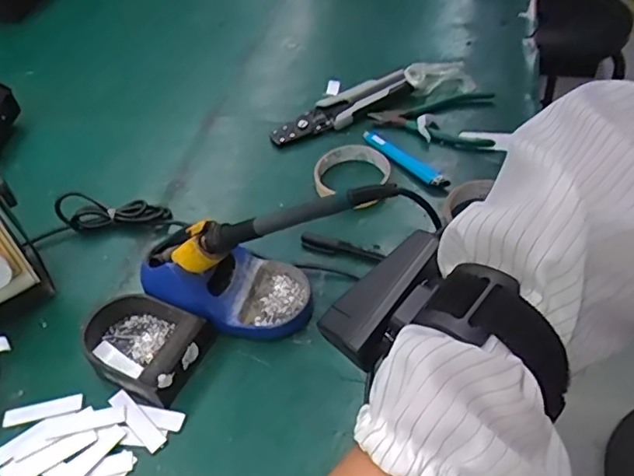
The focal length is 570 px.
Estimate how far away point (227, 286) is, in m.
0.48
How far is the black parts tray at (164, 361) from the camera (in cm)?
49.3
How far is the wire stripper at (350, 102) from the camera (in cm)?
71.0
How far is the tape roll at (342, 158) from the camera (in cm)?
63.2
